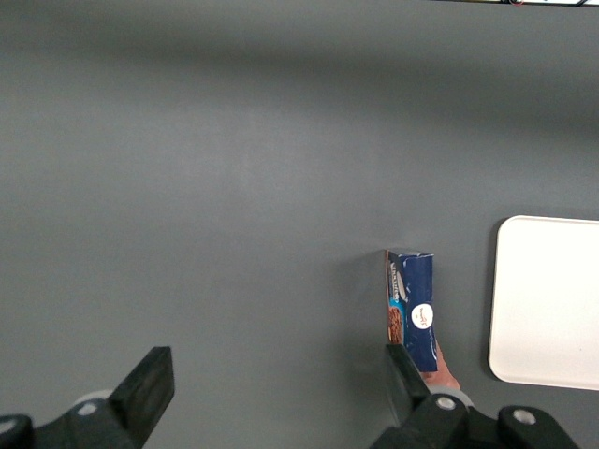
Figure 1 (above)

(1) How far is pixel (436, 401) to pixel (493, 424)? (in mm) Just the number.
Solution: 15
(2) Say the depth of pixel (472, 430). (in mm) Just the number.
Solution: 98
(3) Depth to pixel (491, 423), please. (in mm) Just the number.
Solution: 100
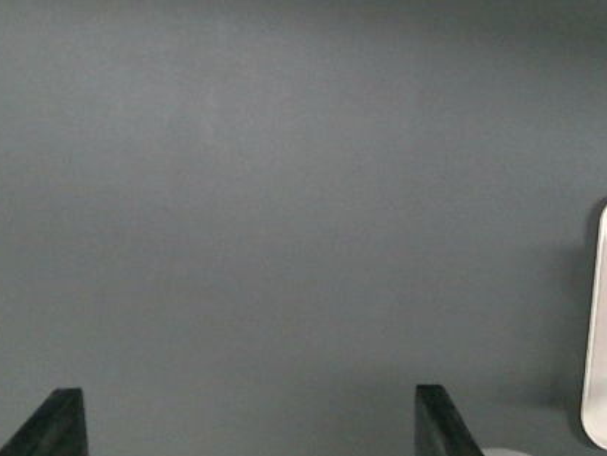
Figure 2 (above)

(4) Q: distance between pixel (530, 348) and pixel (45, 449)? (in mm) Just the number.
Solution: 503
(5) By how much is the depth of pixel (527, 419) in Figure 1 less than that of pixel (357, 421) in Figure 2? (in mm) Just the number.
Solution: 464
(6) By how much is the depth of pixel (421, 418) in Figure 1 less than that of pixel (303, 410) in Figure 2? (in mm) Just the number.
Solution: 457
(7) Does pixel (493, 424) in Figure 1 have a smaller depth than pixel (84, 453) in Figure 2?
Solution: Yes.
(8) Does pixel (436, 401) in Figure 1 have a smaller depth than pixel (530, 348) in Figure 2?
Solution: Yes.
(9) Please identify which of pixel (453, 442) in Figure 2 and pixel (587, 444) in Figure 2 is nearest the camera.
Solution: pixel (453, 442) in Figure 2
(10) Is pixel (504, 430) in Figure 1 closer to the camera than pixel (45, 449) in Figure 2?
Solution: Yes.
